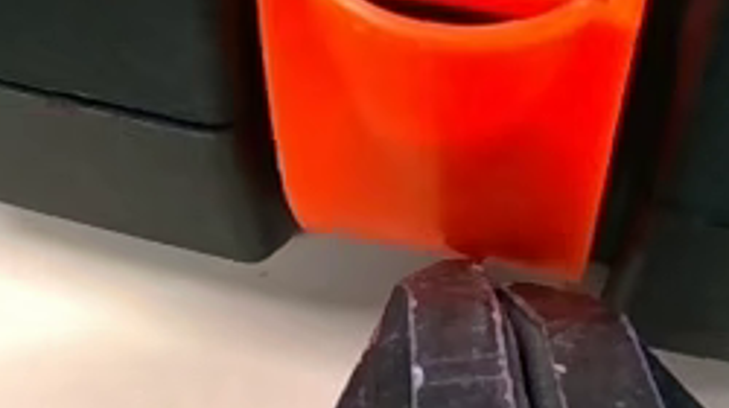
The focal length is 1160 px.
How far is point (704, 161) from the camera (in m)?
0.085
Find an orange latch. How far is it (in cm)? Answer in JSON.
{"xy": [447, 118], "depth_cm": 7.9}
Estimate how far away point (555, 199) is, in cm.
8.4
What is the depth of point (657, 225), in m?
0.092
